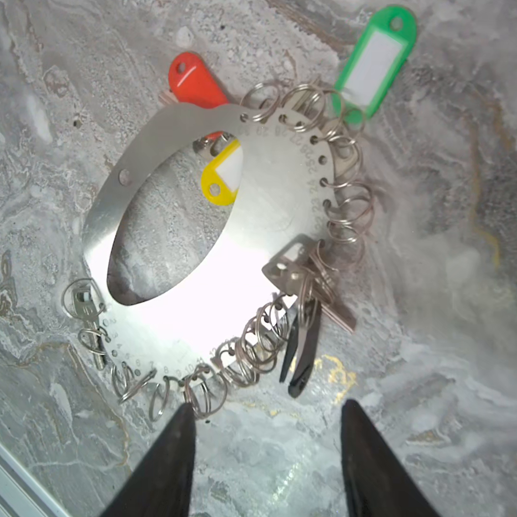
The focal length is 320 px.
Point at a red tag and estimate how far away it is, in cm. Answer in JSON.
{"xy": [196, 83], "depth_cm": 17.2}
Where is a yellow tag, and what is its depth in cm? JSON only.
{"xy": [220, 180], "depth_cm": 16.6}
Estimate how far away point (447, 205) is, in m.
0.143
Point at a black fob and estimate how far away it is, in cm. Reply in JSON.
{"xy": [307, 352], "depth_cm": 16.5}
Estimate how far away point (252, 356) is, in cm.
17.8
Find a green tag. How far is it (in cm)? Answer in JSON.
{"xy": [370, 66], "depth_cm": 14.6}
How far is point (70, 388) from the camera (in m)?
0.223
